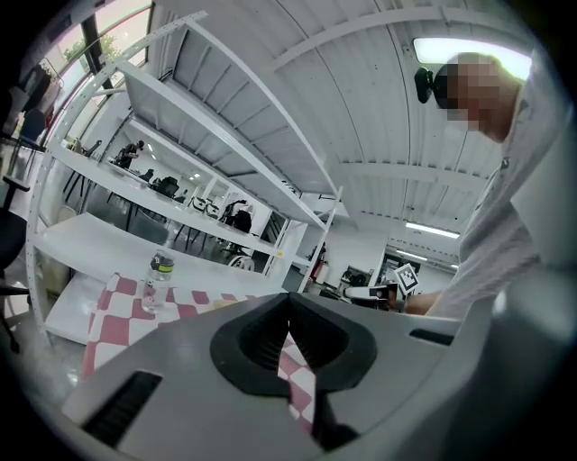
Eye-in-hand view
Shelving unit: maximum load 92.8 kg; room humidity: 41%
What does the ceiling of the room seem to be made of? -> White corrugated metal panels
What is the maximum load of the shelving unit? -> 92.8 kg
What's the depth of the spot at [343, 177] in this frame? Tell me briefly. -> Roughly 261 centimeters from the viewpoint.
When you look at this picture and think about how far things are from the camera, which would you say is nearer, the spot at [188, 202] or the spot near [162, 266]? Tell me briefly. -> Should be the spot near [162, 266].
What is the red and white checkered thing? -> A tablecloth
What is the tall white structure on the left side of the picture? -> It is a shelving unit with several shelves.
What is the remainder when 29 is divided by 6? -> The remainder is 5, because 6 times 4 is 24 and 29 minus 24 is 5.
